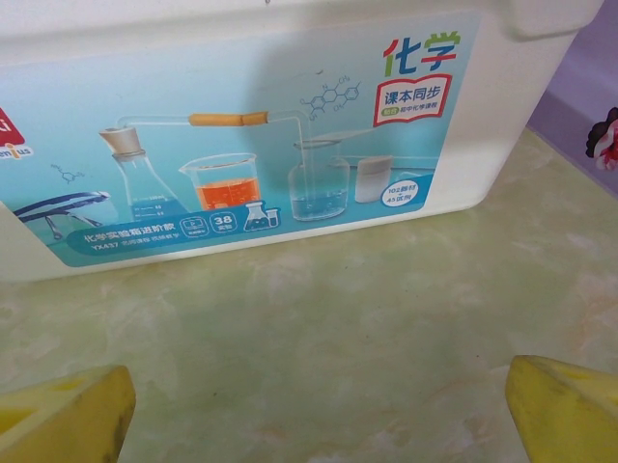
Prompt: Is the distance from the camera to the spot at column 514, row 131 smaller than the distance from the camera to the spot at column 229, row 101?
Response: No

Prompt: From this vantage point, how far off is the spot at column 528, row 287? Use cm. Round it.
Response: It's roughly 18 centimeters from the lens.

Prompt: What distance is the spot at column 322, row 68 from the camera at? Use cm. Round it.
Response: About 13 centimeters from the camera.

Prompt: dist the spot at column 229, row 101 to the spot at column 528, row 287? Use cm. Round it.
Response: roughly 16 centimeters

